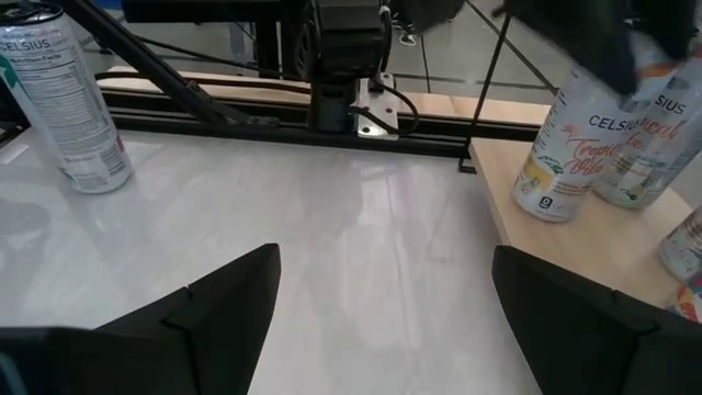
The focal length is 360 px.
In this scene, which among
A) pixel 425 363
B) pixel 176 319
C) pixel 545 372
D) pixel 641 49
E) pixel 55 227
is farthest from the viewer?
pixel 55 227

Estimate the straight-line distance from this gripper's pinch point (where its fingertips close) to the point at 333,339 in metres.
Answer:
0.177

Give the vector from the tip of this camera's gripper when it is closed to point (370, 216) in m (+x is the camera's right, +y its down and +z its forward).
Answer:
(0.005, 0.000, 0.249)

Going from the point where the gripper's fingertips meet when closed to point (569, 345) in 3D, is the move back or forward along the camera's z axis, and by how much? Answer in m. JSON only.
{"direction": "back", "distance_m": 0.036}

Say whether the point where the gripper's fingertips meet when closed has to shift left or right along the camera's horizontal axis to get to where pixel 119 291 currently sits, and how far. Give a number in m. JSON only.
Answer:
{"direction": "left", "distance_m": 0.195}

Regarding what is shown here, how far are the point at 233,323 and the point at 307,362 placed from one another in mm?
195

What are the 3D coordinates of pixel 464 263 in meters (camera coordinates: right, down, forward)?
(0.100, 0.060, 0.324)

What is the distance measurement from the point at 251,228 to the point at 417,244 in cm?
15.7

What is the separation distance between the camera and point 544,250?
28.4 cm

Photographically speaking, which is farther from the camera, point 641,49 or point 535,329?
point 641,49

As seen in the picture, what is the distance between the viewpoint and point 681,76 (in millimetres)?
261

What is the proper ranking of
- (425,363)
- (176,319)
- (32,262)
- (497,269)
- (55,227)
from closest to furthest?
(176,319) → (497,269) → (425,363) → (32,262) → (55,227)

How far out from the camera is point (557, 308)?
0.250ft

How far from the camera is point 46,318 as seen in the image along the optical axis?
25.2 centimetres

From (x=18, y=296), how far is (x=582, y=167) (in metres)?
0.439

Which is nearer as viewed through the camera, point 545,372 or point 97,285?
point 545,372

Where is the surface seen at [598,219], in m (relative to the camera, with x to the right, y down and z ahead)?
(0.219, 0.020, 0.316)

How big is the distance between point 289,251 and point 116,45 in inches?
10.99

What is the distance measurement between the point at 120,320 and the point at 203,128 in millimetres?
403

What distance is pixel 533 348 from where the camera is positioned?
0.085m

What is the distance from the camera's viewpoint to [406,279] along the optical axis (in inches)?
12.06

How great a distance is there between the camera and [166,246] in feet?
1.011

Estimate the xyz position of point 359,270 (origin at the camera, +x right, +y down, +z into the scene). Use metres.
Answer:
(0.003, 0.063, 0.309)

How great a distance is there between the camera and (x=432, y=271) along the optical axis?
12.39 inches

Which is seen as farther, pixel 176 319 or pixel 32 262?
pixel 32 262

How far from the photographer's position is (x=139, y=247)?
0.999ft

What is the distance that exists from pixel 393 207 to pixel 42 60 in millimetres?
314
